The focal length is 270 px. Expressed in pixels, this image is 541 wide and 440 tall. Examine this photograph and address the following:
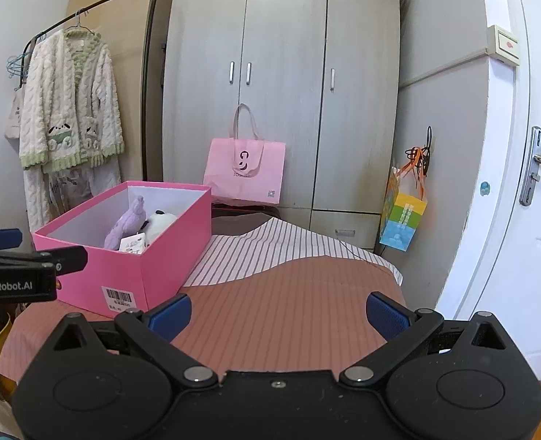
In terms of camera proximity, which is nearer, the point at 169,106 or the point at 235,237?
the point at 235,237

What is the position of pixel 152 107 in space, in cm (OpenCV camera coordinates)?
(-61.6, -58.8, 124.2)

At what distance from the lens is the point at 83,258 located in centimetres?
16.6

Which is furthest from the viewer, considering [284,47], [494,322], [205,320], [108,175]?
[108,175]

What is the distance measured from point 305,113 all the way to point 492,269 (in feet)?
3.024

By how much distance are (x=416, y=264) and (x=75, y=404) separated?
0.975 m

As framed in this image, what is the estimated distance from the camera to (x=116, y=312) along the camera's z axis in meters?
0.302

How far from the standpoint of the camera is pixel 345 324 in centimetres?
34.7

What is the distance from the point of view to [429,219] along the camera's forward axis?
30.64 inches

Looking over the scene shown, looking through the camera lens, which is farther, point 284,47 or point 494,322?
point 284,47

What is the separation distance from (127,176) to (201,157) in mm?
496

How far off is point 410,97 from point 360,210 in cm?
58.7

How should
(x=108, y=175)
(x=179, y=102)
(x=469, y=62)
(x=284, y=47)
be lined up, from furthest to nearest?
1. (x=108, y=175)
2. (x=179, y=102)
3. (x=284, y=47)
4. (x=469, y=62)

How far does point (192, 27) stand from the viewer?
3.152 ft

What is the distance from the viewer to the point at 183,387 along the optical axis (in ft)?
0.168

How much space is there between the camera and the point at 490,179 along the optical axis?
0.513m

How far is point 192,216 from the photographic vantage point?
16.84 inches

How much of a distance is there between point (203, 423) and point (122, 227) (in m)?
0.438

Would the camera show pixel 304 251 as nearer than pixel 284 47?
Yes

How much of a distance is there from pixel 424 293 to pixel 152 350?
879mm

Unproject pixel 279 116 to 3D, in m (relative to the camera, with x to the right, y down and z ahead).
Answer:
(0.038, -0.440, 1.108)

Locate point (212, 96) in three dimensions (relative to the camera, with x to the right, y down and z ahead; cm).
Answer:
(-25.3, -53.7, 107.9)

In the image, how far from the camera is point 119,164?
1.302 metres
